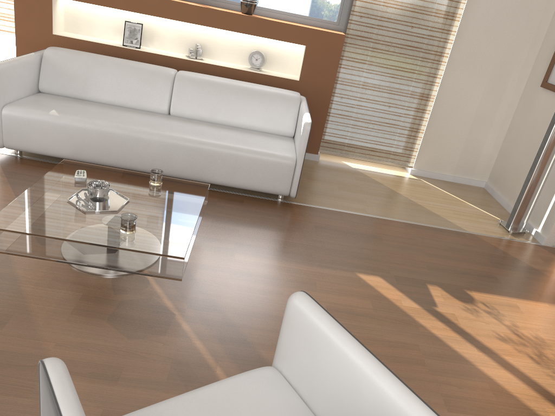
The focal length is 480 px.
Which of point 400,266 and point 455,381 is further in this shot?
point 400,266

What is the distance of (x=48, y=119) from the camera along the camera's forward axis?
134 inches

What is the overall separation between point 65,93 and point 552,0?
14.0 feet

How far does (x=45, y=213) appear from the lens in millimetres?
2325

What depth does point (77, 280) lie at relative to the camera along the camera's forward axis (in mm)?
2383

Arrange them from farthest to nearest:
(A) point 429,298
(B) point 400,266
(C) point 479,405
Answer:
(B) point 400,266
(A) point 429,298
(C) point 479,405

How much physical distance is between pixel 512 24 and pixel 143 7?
10.8ft

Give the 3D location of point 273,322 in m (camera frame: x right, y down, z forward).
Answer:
(-0.02, 0.56, 2.37)

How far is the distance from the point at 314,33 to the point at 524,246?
8.24 feet

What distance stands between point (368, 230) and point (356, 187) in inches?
32.9

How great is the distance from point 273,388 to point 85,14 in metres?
4.18

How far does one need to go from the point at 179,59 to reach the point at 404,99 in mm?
2150

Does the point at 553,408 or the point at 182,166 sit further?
the point at 182,166

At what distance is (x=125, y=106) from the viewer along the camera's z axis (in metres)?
3.93

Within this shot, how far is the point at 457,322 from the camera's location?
2667 mm

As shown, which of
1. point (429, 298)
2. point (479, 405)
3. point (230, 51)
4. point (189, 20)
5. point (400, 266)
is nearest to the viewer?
point (479, 405)

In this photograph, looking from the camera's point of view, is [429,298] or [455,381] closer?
[455,381]

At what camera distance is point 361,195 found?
163 inches

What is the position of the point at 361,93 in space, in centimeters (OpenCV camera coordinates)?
(80, -109, 459)

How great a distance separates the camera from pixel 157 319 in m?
2.24

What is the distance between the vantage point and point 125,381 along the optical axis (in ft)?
6.17

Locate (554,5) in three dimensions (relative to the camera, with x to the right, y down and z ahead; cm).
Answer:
(246, -180, 427)

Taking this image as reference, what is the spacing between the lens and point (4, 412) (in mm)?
1661
